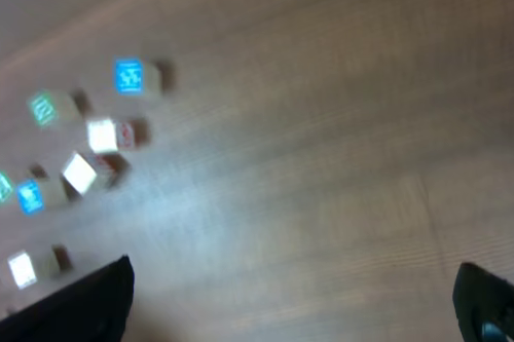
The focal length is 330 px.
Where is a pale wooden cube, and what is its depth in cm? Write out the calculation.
Location: (87, 173)
Endpoints: (72, 155), (102, 188)
Apparent span = sqrt((102 - 72)^2 + (188 - 155)^2) = 45 px
True span: about 4.5 cm
Distance from the camera = focal length * true span / apparent span = 330 * 4.5 / 45 = 33.0 cm
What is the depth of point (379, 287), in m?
0.30
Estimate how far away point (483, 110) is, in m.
0.28
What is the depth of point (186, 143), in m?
0.35
